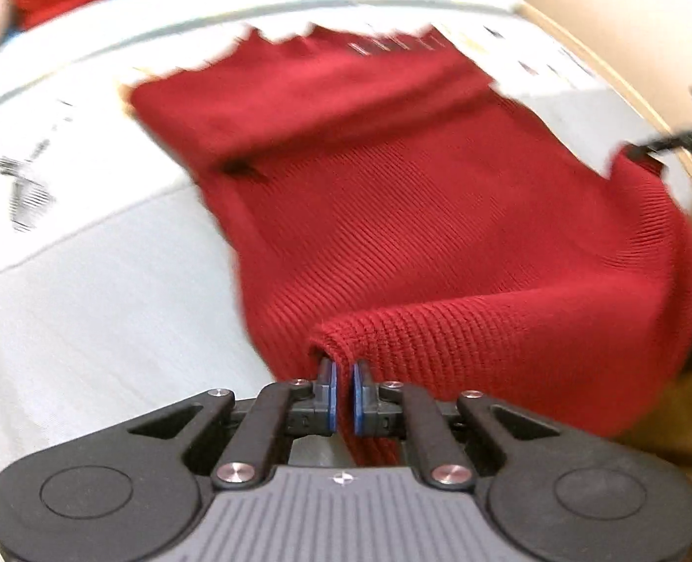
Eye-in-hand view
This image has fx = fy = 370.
The picture puts the red ribbed knit garment at x=406, y=204 at a depth of 31.2 centimeters.
From the viewpoint of this photo, pixel x=153, y=520 is 4.4 centimeters away.
The scene depth at pixel x=191, y=217 is 28.2 centimeters.
Of pixel x=502, y=79 and pixel x=108, y=311, the shallower in depth is pixel x=108, y=311.
The vector from pixel x=182, y=309 to the red ribbed knit garment at x=406, y=204 has a length of 20.1 centimeters.
